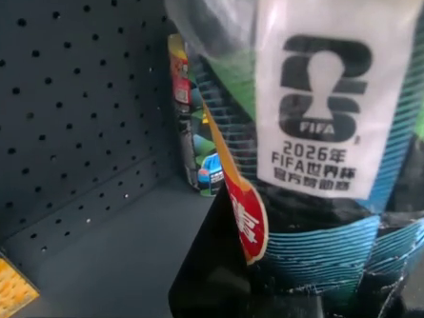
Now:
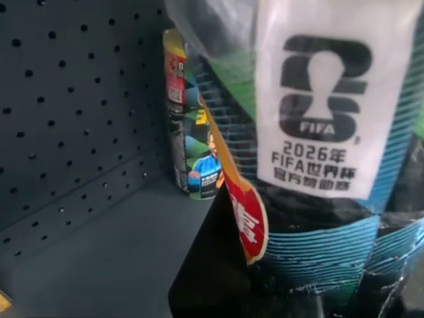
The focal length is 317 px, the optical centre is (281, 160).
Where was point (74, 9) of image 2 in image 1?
[86, 20]
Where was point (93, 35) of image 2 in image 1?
[103, 43]
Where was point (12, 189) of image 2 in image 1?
[37, 188]
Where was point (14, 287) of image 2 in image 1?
[42, 279]
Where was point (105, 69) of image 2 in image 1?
[116, 74]
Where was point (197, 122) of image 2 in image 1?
[203, 121]
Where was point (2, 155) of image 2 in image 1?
[26, 157]
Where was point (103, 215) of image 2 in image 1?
[120, 213]
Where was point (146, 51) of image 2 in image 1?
[153, 56]
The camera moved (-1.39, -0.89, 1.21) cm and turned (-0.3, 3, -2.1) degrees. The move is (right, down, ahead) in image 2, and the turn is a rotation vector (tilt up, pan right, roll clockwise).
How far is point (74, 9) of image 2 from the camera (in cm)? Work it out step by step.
Same point in image 1: (86, 20)
Lens distortion: small
Without the rotation = (86, 20) rotated by (0.3, -3, 2.1) degrees = (67, 6)
Disparity in x = 67 - 74 = -7 px, too small to triangulate
Depth ≈ 24.2 cm
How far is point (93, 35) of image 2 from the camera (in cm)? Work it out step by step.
Same point in image 1: (103, 43)
Lens distortion: small
Without the rotation = (103, 43) rotated by (0.3, -3, 2.1) degrees = (85, 30)
Disparity in x = 85 - 93 = -8 px, too small to triangulate
Depth ≈ 26.4 cm
